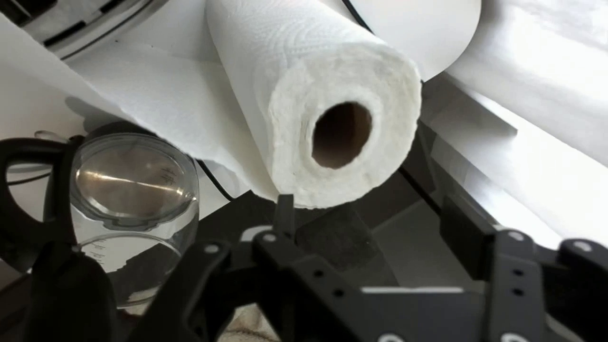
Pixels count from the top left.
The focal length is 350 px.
the surface at (341,316) depth (centimeters): 7.6
the surface at (447,161) depth value (centimeters): 98.4
closer one (the surface at (215,178), the surface at (135,197)): surface at (135,197)
the surface at (108,131) distance to camera (centimeters): 41.3
